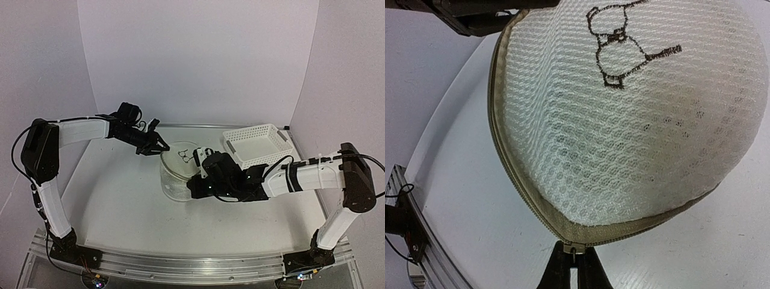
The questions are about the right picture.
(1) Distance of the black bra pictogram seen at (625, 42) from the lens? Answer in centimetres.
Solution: It's about 8.9 centimetres away.
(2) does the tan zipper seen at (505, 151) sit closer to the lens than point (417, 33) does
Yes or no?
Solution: yes
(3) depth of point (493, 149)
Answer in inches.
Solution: 12.7 inches, roughly.
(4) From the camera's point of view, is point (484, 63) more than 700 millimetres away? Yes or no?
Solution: no
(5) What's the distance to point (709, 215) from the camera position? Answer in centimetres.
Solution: That's 17.3 centimetres.
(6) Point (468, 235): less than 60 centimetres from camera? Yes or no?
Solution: yes
